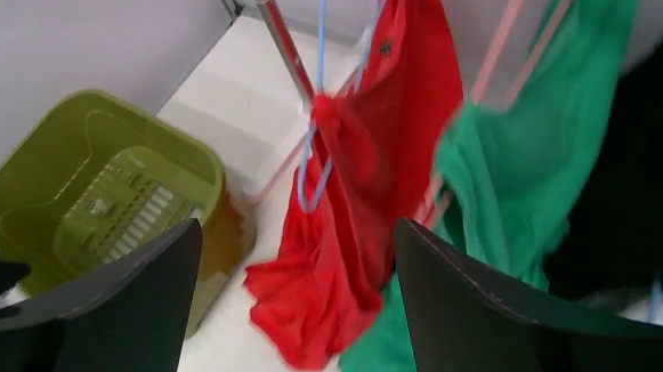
Along the approach direction, how far is the green garment near x=517, y=166 past the fingertips in inches?
Answer:
roughly 7.1 inches
Forward gap along the gripper's pointing direction between gripper tips and the black garment near x=611, y=247 in inches?
Answer:
roughly 4.4 inches
For the black garment near x=611, y=247, what's the left/right correction for the gripper in inches?
Answer:
right: 10.5 inches
